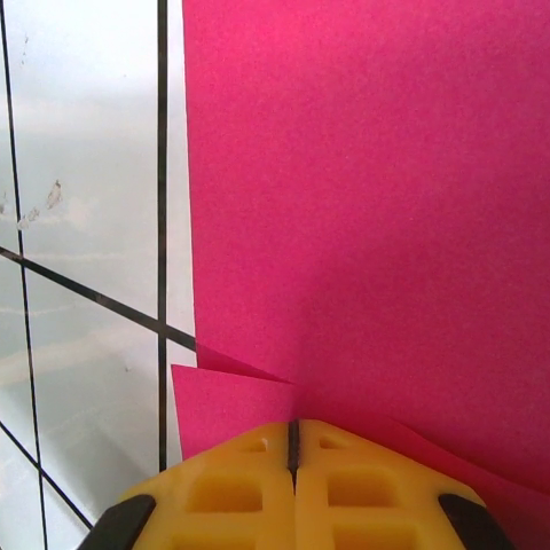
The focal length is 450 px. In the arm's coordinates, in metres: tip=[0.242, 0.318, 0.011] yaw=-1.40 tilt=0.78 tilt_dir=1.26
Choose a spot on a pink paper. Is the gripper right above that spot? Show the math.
Pink paper: pixel (222, 406)
Where the gripper would land: (304, 441)
Gap right in the picture ≈ -0.025 m
Gap up in the picture ≈ 0.001 m
Picture right, in the arm's axes = (cos(yaw), sin(yaw)) = (cos(-1.40), sin(-1.40)) = (0.170, -0.985)
Picture up, in the arm's axes = (-sin(yaw), cos(yaw)) = (0.985, 0.170)
Move = gap right × picture right + gap up × picture up = -0.025 × (0.170, -0.985) + 0.001 × (0.985, 0.170) = (-0.003, 0.025) m
New position = tip + move = (0.242, 0.318) + (-0.003, 0.025) = (0.239, 0.343) m
Distance to move = √((-0.003)² + 0.025²) = 0.025 m
Lined up (within 0.02 m)? 0.025 ≥ 0.02, so no
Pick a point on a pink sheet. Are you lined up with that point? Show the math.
Pink sheet: pixel (421, 174)
Where the gripper would land: (304, 441)
Gap right in the picture ≈ 0.025 m
Gap up in the picture ≈ 0.052 m
Picture right, in the arm's axes = (cos(yaw), sin(yaw)) = (cos(-1.40), sin(-1.40)) = (0.170, -0.985)
Picture up, in the arm's axes = (-sin(yaw), cos(yaw)) = (0.985, 0.170)
Move = gap right × picture right + gap up × picture up = 0.025 × (0.170, -0.985) + 0.052 × (0.985, 0.170) = (0.055, -0.016) m
New position = tip + move = (0.242, 0.318) + (0.055, -0.016) = (0.297, 0.302) m
Distance to move = √(0.055² + (-0.016)²) = 0.057 m
Lined up (within 0.02 m)? 0.057 ≥ 0.02, so no
